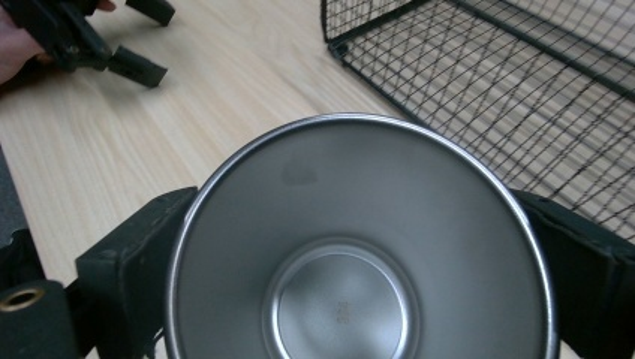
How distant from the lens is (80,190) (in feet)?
0.778

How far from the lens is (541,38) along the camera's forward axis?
0.318 meters

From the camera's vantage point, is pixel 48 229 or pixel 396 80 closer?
pixel 48 229

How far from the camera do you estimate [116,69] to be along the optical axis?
0.264 m

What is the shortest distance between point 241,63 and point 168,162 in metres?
0.122

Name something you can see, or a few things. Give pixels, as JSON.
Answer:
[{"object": "steel cup", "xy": [360, 247]}, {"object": "basket", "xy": [479, 68]}]

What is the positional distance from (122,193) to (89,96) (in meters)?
0.119

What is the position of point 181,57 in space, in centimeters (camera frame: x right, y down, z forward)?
(-13.2, -11.9, 31.8)

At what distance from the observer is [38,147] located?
260 millimetres

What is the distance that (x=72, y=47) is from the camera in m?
0.233

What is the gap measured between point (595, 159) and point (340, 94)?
7.45 inches

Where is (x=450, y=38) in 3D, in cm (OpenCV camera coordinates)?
(13.3, -14.1, 32.2)

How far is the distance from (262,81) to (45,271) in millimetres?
213

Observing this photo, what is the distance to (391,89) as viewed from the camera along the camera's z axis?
28.5 centimetres

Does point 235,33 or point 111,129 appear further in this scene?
point 235,33

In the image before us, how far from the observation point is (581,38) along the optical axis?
30.9 cm

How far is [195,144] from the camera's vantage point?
0.259 meters

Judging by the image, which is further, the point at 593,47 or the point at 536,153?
the point at 593,47
